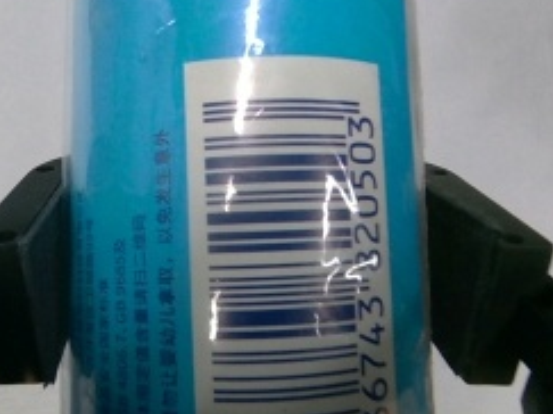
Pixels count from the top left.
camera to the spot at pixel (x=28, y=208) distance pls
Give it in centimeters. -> 7.9 cm
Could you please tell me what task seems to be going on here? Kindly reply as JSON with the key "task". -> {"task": "gripping or holding a packaged item between two gripper jaws"}
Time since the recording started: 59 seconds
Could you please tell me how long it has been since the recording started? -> 59 seconds
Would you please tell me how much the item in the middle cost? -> Sorry, the photo can't show that.
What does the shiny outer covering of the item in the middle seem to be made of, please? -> Clear plastic, it seems.
